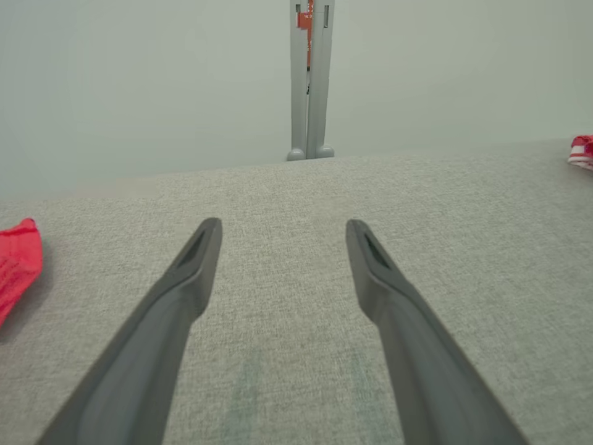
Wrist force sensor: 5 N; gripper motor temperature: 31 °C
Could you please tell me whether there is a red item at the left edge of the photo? Yes, there is.
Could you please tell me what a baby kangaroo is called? A joey
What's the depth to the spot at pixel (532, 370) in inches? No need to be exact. ~6 in
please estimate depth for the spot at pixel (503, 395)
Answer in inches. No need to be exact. ~5 in
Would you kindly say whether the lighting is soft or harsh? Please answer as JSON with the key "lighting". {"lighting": "soft"}
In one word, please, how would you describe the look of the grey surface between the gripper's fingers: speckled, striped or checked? Speckled
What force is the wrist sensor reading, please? 5 N
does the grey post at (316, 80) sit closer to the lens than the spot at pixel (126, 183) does no
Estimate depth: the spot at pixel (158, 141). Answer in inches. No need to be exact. ~22 in
